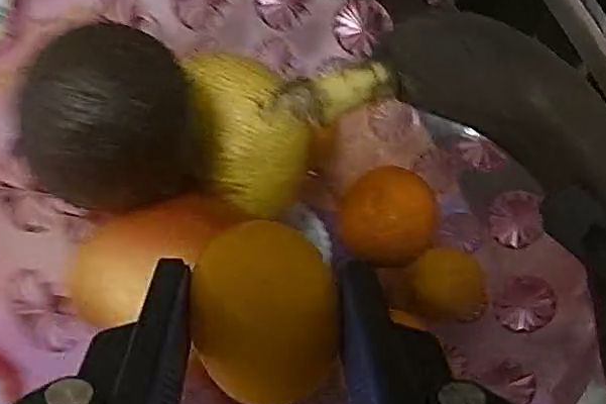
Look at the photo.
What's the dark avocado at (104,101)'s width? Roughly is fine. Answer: 0.05 m
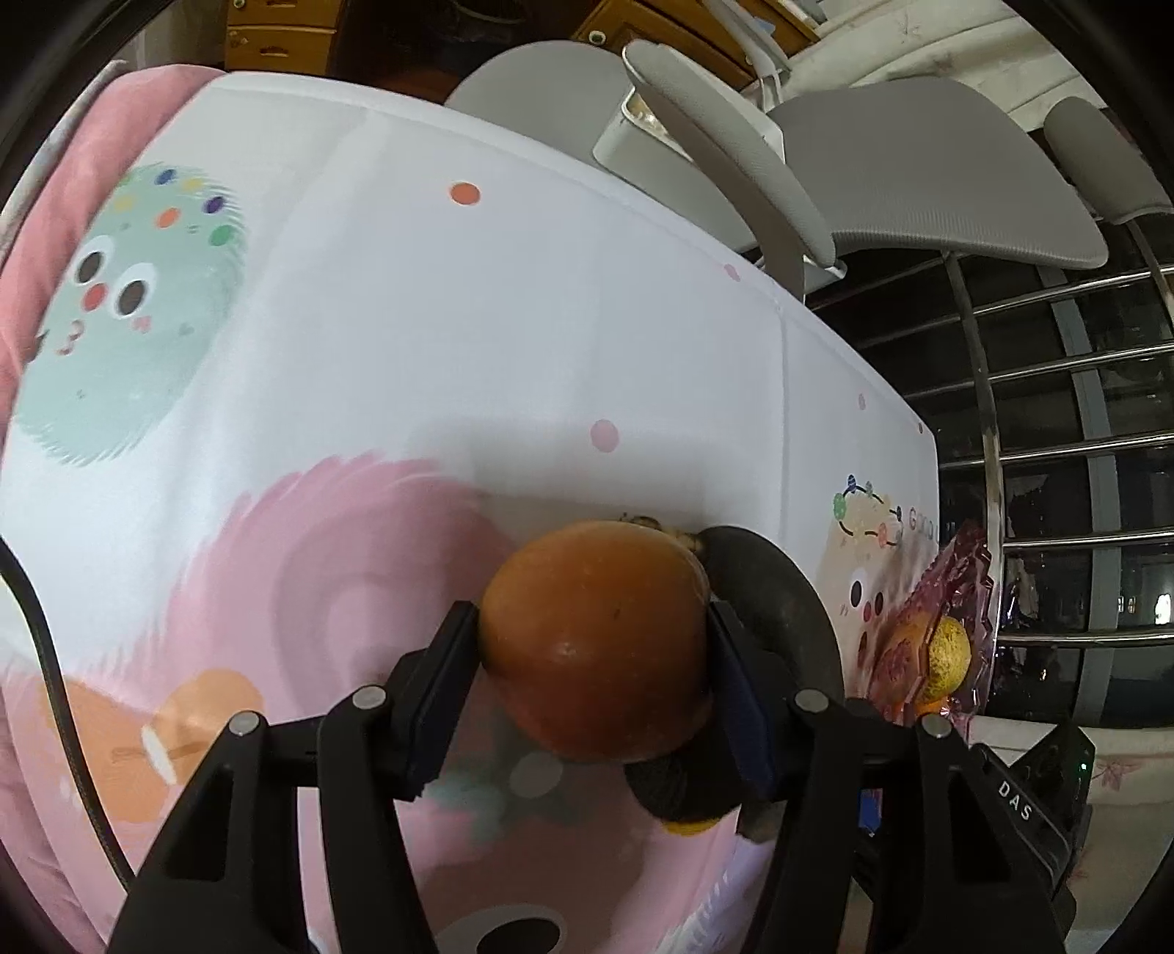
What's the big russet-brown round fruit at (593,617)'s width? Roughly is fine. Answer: 0.05 m
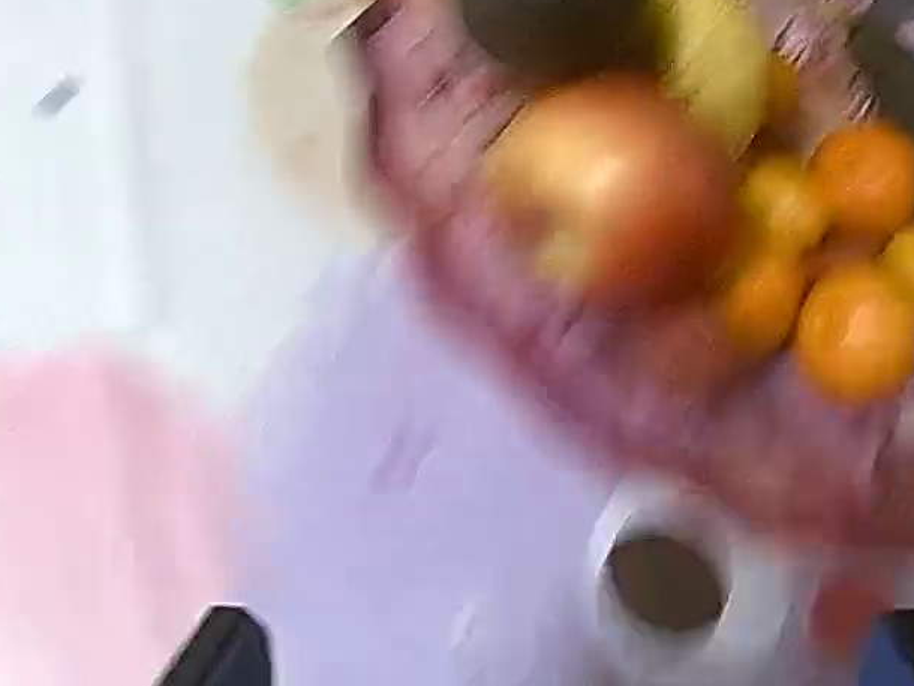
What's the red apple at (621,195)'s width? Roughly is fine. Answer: 0.05 m
